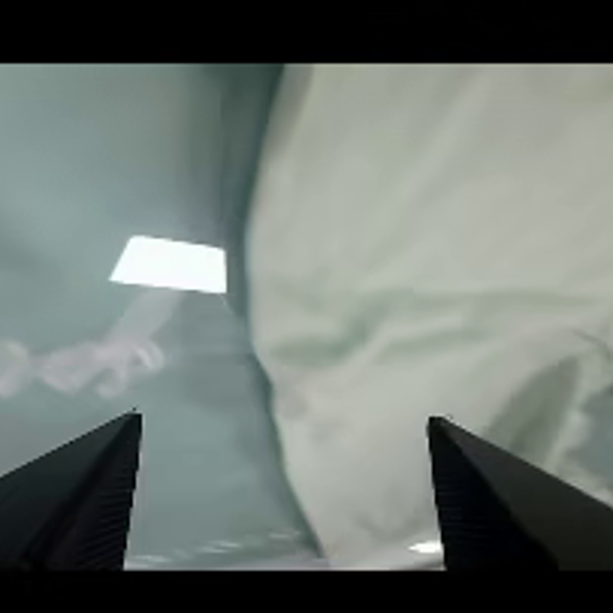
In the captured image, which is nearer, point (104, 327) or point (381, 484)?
point (104, 327)

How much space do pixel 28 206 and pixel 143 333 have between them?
0.181 feet

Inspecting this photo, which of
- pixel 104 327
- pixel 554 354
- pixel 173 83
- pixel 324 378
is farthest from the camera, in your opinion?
pixel 554 354

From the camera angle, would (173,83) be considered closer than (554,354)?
Yes

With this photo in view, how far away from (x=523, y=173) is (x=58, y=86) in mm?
146

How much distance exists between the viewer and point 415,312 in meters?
0.26

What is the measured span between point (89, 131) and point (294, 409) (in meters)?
0.14

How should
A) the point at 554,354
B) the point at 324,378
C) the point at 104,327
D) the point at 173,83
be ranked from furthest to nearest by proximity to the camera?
1. the point at 554,354
2. the point at 324,378
3. the point at 104,327
4. the point at 173,83

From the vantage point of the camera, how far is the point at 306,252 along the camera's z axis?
21.8cm

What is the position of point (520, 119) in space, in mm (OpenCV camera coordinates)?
(64, -56, 219)

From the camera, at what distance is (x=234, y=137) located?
0.594 ft

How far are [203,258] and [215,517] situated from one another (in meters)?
0.14

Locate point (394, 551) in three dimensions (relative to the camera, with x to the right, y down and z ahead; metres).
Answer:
(0.050, 0.140, 0.413)

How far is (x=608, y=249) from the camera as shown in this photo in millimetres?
289

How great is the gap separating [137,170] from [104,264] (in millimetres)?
28

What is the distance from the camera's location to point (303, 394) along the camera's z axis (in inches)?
10.50

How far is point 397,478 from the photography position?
0.35 metres

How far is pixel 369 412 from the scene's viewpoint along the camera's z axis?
0.967 ft

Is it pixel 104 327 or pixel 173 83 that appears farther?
pixel 104 327

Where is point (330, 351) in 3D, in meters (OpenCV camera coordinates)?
(0.009, 0.016, 0.256)

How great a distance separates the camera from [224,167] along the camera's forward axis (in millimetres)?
186

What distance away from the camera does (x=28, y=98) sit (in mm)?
154
